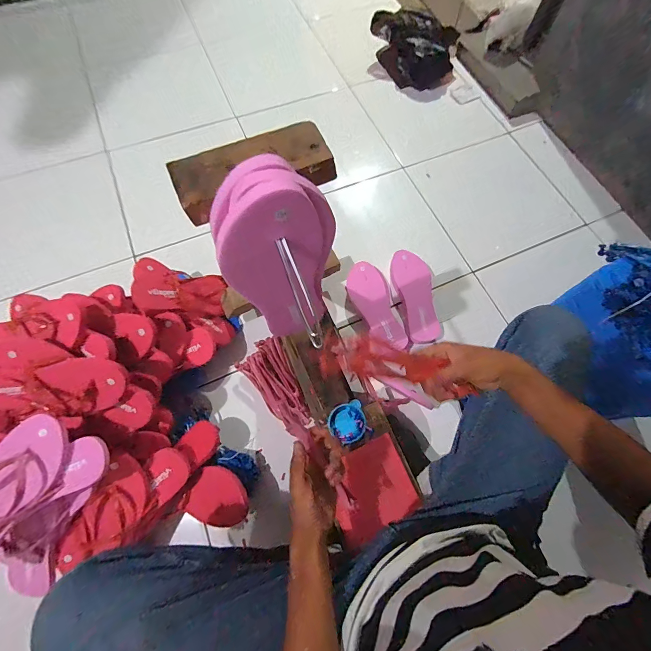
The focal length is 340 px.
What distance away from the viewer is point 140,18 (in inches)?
47.22

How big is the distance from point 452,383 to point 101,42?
1566 millimetres

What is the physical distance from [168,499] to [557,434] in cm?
61.6

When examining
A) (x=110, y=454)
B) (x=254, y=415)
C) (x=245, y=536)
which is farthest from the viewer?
(x=254, y=415)

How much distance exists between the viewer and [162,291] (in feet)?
2.291

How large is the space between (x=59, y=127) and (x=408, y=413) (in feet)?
4.803

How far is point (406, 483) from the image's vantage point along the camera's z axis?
0.613 metres

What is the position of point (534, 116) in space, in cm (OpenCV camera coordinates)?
(66.4, -66.2, 99.2)

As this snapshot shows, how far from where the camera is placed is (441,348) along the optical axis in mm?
444

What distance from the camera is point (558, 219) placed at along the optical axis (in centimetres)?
94.1

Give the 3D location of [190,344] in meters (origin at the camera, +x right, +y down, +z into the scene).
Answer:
(-0.272, 0.038, 0.718)

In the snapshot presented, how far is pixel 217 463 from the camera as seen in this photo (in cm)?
66.9

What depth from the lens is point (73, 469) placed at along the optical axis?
1.800 ft

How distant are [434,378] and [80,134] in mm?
1495

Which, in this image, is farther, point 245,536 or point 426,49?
point 426,49

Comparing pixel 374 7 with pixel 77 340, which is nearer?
pixel 77 340

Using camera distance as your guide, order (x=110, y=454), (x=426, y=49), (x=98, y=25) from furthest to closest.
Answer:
(x=98, y=25) > (x=426, y=49) > (x=110, y=454)

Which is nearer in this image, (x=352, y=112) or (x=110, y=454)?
(x=110, y=454)

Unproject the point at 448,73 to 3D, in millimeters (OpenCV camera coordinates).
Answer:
(413, -836, 1059)

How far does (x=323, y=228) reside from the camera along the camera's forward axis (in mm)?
302

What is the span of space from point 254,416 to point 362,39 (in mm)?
1252

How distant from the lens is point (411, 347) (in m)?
0.769

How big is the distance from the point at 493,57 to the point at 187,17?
42.53 inches
